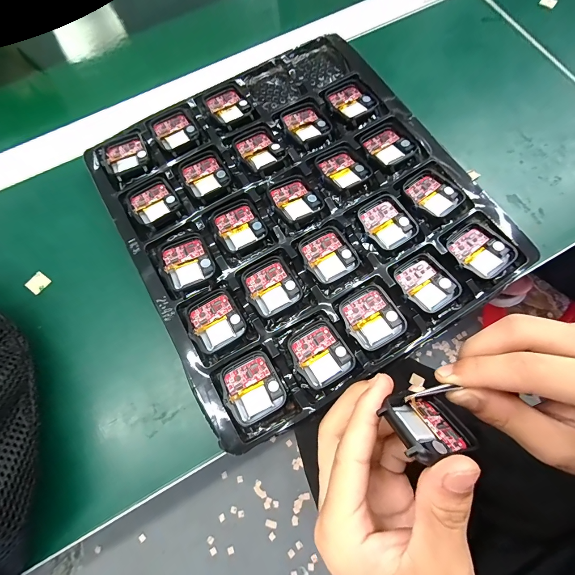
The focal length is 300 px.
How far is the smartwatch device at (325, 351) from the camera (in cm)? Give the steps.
Edge pixels: (301, 332), (338, 379)
Actual size ≈ 4.2 cm
Apparent size = √((338 − 301)² + (379 − 332)²) = 60 px
Distance from the camera = focal length × actual size / apparent size = 300 × 4.2 / 60 = 21.0 cm
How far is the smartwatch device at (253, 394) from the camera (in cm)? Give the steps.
Edge pixels: (234, 364), (264, 417)
Actual size ≈ 4.2 cm
Apparent size = √((264 − 234)² + (417 − 364)²) = 61 px
Distance from the camera = focal length × actual size / apparent size = 300 × 4.2 / 61 = 20.7 cm
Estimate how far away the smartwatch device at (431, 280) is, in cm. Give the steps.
Edge pixels: (404, 264), (447, 304)
Actual size ≈ 4.4 cm
Apparent size = √((447 − 404)² + (304 − 264)²) = 59 px
Distance from the camera = focal length × actual size / apparent size = 300 × 4.4 / 59 = 22.4 cm
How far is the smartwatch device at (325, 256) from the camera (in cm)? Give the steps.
Edge pixels: (316, 235), (340, 278)
Actual size ≈ 3.8 cm
Apparent size = √((340 − 316)² + (278 − 235)²) = 49 px
Distance from the camera = focal length × actual size / apparent size = 300 × 3.8 / 49 = 23.3 cm
